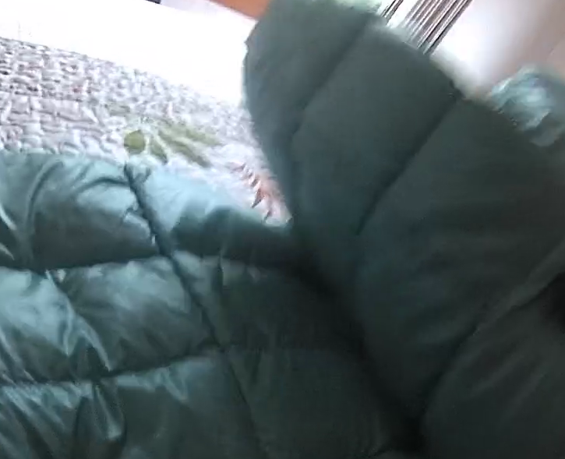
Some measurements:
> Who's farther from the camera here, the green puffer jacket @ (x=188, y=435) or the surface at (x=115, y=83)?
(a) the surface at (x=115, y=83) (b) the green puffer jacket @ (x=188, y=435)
(a)
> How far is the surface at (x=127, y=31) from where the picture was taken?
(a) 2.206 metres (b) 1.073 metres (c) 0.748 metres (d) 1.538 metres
(c)
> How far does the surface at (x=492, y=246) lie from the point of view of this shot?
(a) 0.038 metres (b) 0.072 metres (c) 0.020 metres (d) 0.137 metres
(d)
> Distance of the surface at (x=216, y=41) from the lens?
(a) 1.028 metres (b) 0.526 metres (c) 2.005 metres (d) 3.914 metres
(a)
